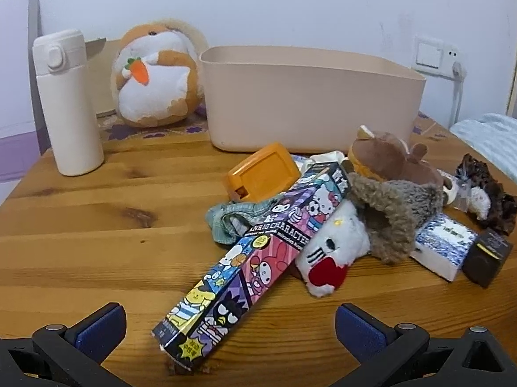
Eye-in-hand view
Which sits further from the lens, the white flask or the beige container?
the beige container
Can I get the width of the cartoon-printed box located at 193,328?
32 millimetres
From the camera, how far is the hamster plush located at 156,87?
434 millimetres
